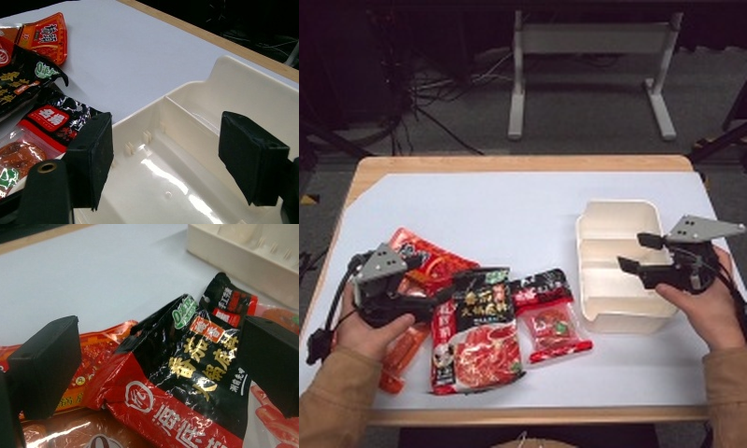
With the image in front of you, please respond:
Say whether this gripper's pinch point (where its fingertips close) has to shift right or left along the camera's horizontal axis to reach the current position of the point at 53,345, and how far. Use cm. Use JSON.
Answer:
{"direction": "left", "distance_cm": 3.8}

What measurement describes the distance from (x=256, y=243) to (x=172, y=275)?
19.2 cm

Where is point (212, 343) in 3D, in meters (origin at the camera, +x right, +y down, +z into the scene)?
(0.060, 0.007, 0.195)

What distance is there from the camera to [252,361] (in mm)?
93

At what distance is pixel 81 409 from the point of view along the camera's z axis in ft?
0.534

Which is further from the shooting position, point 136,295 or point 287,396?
point 136,295

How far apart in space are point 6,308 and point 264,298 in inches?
13.42

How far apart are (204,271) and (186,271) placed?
29mm

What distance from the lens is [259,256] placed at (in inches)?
10.33

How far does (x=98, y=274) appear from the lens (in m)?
0.303

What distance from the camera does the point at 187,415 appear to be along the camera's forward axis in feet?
0.496

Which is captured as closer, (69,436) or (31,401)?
(31,401)

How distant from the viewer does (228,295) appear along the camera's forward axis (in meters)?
0.273

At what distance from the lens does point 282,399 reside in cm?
7.9

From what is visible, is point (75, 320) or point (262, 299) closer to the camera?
point (75, 320)

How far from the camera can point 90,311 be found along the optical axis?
25.3 centimetres

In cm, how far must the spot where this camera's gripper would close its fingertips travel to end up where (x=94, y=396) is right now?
6.7

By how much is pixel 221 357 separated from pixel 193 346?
0.088ft

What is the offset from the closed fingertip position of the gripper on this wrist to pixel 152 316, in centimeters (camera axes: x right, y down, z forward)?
(0.0, -1.4, 9.0)

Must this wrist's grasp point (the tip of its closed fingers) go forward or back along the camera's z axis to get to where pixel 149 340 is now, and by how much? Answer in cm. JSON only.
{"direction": "forward", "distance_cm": 6.7}

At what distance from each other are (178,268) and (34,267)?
22.2 centimetres

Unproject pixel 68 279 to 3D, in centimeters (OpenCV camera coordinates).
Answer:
(-11.7, -8.2, 29.1)

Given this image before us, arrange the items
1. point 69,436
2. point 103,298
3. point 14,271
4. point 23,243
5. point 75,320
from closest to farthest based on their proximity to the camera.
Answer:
point 75,320
point 69,436
point 103,298
point 14,271
point 23,243

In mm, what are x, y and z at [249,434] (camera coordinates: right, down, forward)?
(85, 84, 173)

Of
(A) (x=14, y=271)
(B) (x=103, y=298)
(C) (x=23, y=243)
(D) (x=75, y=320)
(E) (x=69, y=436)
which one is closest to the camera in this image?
(D) (x=75, y=320)

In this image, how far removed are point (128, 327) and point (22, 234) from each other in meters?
1.998

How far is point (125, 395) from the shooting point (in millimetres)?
149
